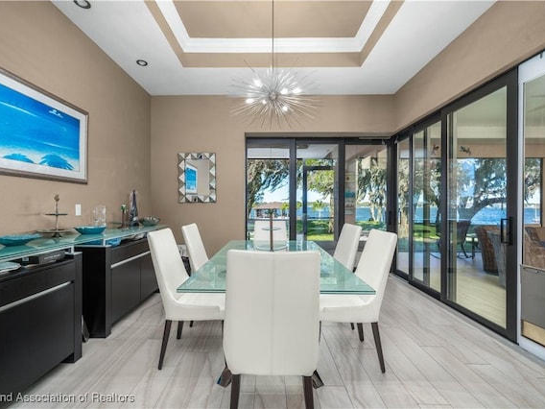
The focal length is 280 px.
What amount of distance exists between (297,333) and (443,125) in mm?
3266

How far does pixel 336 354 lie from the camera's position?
2236 millimetres

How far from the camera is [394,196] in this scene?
480 cm

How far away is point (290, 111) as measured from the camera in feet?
14.7

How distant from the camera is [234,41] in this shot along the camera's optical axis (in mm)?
3465

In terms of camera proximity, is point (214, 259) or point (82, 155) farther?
point (82, 155)

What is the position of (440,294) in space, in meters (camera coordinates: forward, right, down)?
(3.46, 2.08, 1.11)

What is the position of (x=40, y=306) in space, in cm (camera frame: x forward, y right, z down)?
(170, -145, 64)

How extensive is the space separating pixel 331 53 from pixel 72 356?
4.07 meters

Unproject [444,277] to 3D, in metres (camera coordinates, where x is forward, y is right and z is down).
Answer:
(3.38, 2.07, 0.88)

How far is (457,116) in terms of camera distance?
3.22 m

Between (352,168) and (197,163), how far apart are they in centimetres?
269

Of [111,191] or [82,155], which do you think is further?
[111,191]

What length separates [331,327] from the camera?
9.05ft

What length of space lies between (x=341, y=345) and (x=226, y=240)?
2.60 metres

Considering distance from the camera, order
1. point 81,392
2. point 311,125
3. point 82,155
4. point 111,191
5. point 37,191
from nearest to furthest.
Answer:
point 81,392, point 37,191, point 82,155, point 111,191, point 311,125

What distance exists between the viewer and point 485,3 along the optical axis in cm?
247

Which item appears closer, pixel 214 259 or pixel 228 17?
pixel 214 259

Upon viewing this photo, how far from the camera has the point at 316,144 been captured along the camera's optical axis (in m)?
4.97

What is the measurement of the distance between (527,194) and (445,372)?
1.59 m

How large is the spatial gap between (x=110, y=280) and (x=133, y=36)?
2.50 metres

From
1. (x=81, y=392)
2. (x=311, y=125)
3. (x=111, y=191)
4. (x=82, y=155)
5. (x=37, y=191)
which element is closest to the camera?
(x=81, y=392)

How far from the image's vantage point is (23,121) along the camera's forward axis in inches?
83.0
